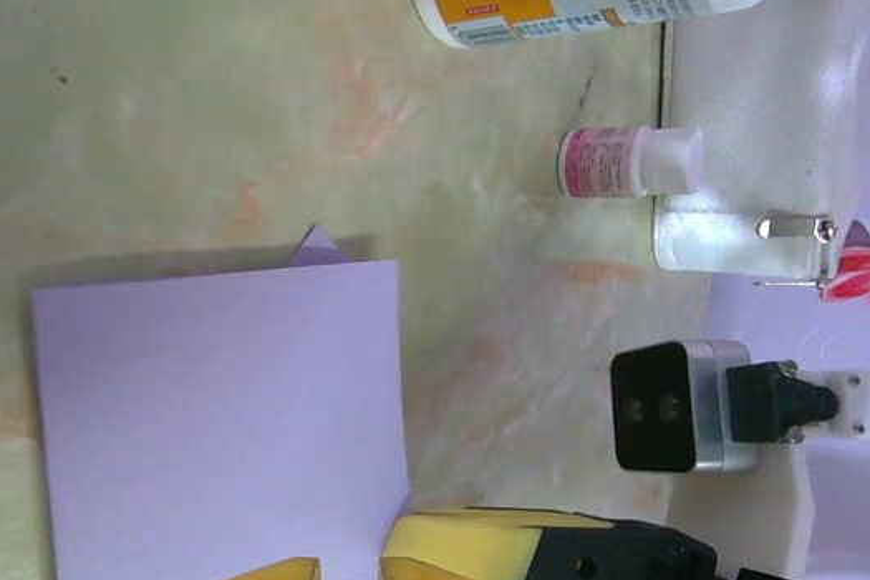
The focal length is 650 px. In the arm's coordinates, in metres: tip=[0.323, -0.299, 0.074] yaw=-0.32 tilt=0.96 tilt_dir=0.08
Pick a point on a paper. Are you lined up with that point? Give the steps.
Paper: at (221, 410)
Going straight down, the gripper lands at: (116, 455)
Error right in the image ≈ 0.026 m
Error up in the image ≈ 0.003 m
Image right, in the arm's axes = (cos(yaw), sin(yaw)) = (cos(-0.32), sin(-0.32)) = (0.949, -0.315)
Image up, in the arm's axes = (-sin(yaw), cos(yaw)) = (0.315, 0.949)
Move = error right × image right + error up × image up = 0.026 × (0.949, -0.315) + 0.003 × (0.315, 0.949) = (0.026, -0.005) m
Target = tip + move = (0.323, -0.299) + (0.026, -0.005) = (0.349, -0.304) m
Distance to move = √(0.026² + (-0.005)²) = 0.026 m
Lined up (within 0.02 m)? 0.026 ≥ 0.02, so no
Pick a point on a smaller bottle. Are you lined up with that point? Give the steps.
Smaller bottle: at (612, 161)
Going straight down, the gripper lands at: (116, 455)
Error right in the image ≈ 0.209 m
Error up in the image ≈ 0.071 m
Image right, in the arm's axes = (cos(yaw), sin(yaw)) = (cos(-0.32), sin(-0.32)) = (0.949, -0.315)
Image up, in the arm's axes = (-sin(yaw), cos(yaw)) = (0.315, 0.949)
Move = error right × image right + error up × image up = 0.209 × (0.949, -0.315) + 0.071 × (0.315, 0.949) = (0.221, 0.002) m
Target = tip + move = (0.323, -0.299) + (0.221, 0.002) = (0.544, -0.297) m
Distance to move = √(0.221² + 0.002²) = 0.221 m
Lined up (within 0.02 m)? 0.221 ≥ 0.02, so no
